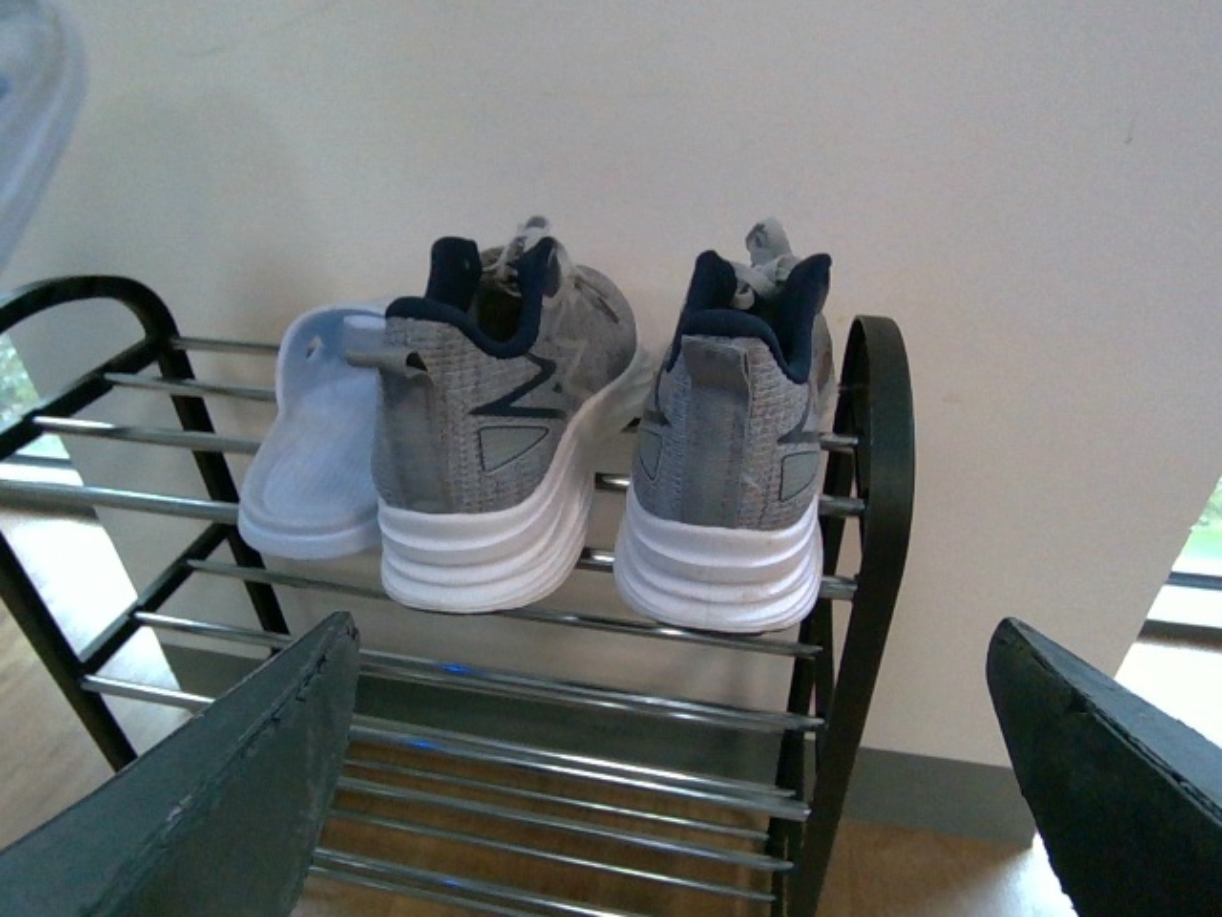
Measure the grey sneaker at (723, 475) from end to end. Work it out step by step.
True span ≈ 14.2 cm
Opposite edges: (712, 628), (739, 266)
Span in pixels = sqrt((739 - 712)^2 + (628 - 266)^2) = 363 px
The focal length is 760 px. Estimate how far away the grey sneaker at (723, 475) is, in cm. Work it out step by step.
Distance = focal length * true span / span in pixels = 760 * 14.2 / 363 = 29.7 cm
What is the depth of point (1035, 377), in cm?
50.6
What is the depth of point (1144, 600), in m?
0.575
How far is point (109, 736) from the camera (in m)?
0.568
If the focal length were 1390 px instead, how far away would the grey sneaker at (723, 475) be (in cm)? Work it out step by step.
Distance = focal length * true span / span in pixels = 1390 * 14.2 / 363 = 54.4 cm
